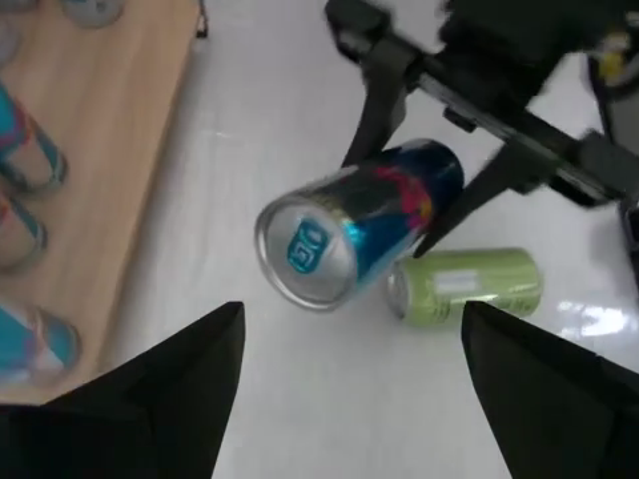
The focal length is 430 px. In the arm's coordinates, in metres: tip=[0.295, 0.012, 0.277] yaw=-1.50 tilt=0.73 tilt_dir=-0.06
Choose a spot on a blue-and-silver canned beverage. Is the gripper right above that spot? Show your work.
Blue-and-silver canned beverage: at (358, 218)
Where the gripper would land: (285, 386)
Offset right in the image ≈ 0.018 m
Offset up in the image ≈ 0.057 m
Image right, in the arm's axes = (cos(yaw), sin(yaw)) = (cos(-1.50), sin(-1.50)) = (0.071, -0.997)
Image up, in the arm's axes = (-sin(yaw), cos(yaw)) = (0.997, 0.071)
Move = offset right × image right + offset up × image up = 0.018 × (0.071, -0.997) + 0.057 × (0.997, 0.071) = (0.058, -0.014) m
New position = tip + move = (0.295, 0.012) + (0.058, -0.014) = (0.353, -0.002) m
Length of the move = √(0.058² + (-0.014)²) = 0.060 m
Lined up (within 0.02 m)? 0.060 ≥ 0.02, so no
